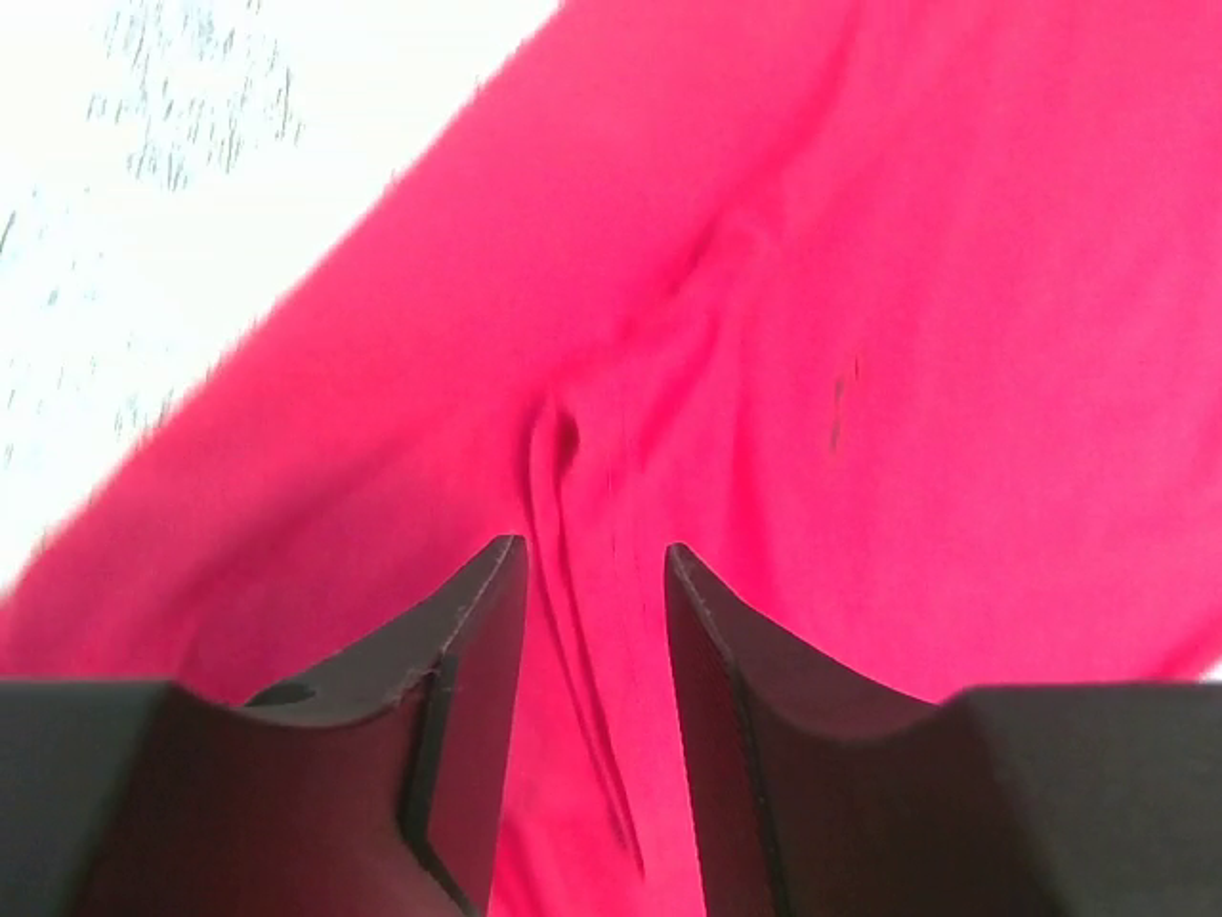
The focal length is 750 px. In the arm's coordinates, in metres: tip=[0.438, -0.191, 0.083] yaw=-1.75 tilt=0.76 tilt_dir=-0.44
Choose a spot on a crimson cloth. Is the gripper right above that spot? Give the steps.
Crimson cloth: pixel (829, 295)
Going straight down, the gripper lands at: (538, 499)
Gap right in the picture: about 0.088 m
Gap up in the picture: about 0.058 m
Picture right, in the arm's axes = (cos(yaw), sin(yaw)) = (cos(-1.75), sin(-1.75)) = (-0.178, -0.984)
Picture up, in the arm's axes = (-sin(yaw), cos(yaw)) = (0.984, -0.178)
Move = gap right * picture right + gap up * picture up = 0.088 * (-0.178, -0.984) + 0.058 * (0.984, -0.178) = (0.041, -0.097) m
Goal = tip + move = (0.438, -0.191) + (0.041, -0.097) = (0.479, -0.288) m
Distance to move = sqrt(0.041^2 + (-0.097)^2) = 0.105 m
Lined up (within 0.02 m)? 0.105 >= 0.02, so no
